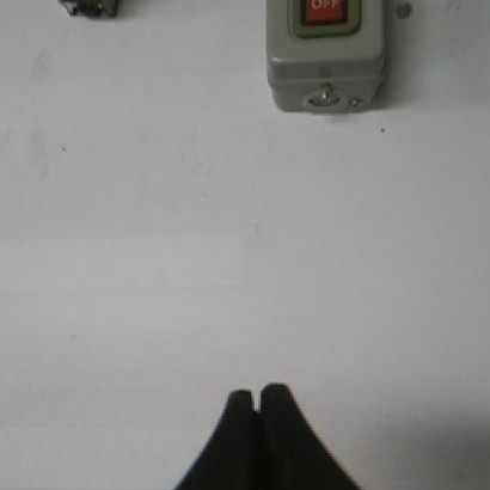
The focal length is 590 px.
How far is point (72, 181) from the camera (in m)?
0.339
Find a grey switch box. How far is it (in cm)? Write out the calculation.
Position in the image: (325, 44)
Opposite edges: (268, 56), (385, 56)
Span in the image = 385 - 268 = 117 px
Real span ~ 5.7 cm
Depth = focal length * real span / span in the image = 590 * 5.7 / 117 = 28.7 cm
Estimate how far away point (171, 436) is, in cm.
30.3
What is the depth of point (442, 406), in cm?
29.1
